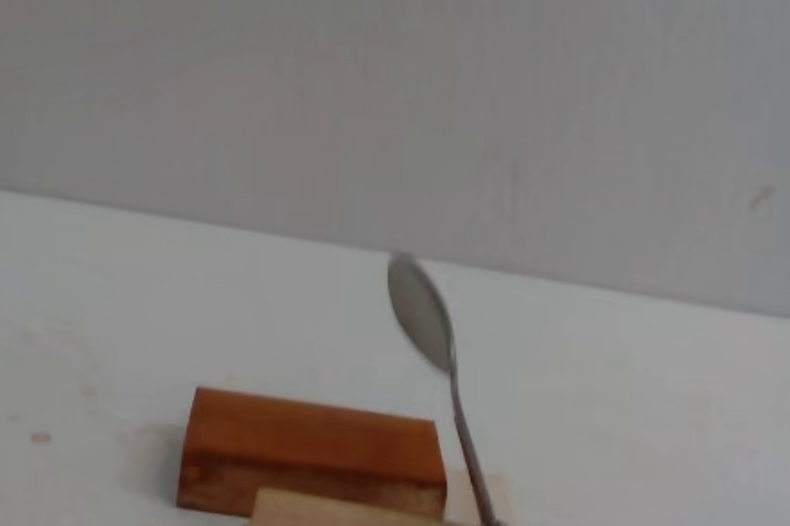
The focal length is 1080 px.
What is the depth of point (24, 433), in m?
0.28
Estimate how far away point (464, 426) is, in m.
0.29
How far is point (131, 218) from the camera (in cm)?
43.4
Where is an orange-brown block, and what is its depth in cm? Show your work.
Pixel: (248, 440)
Edge pixels: (183, 446), (446, 484)
Span in pixels = sqrt((446 - 183)^2 + (484 - 446)^2) = 266 px
True span: about 6.1 cm
Depth = focal length * true span / span in pixels = 1080 * 6.1 / 266 = 24.8 cm
